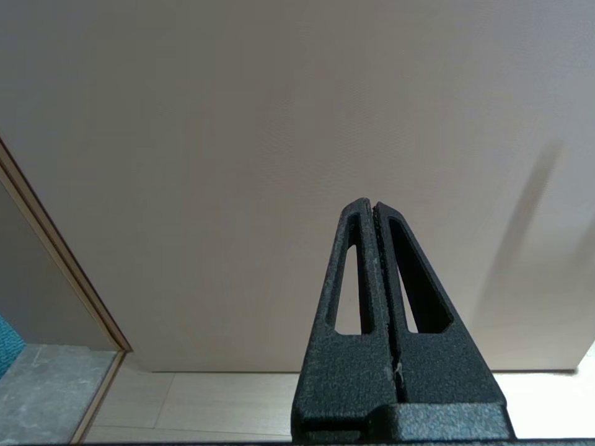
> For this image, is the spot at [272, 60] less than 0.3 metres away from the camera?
no
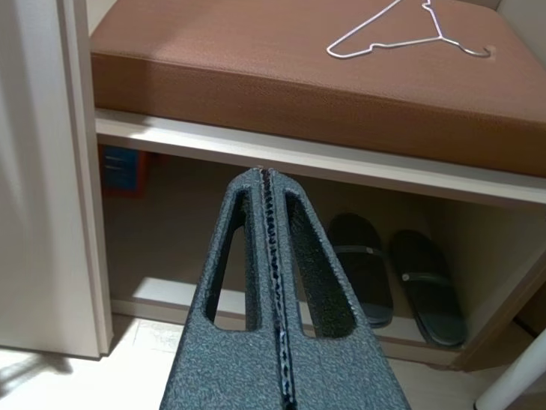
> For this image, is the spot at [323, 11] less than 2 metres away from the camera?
yes
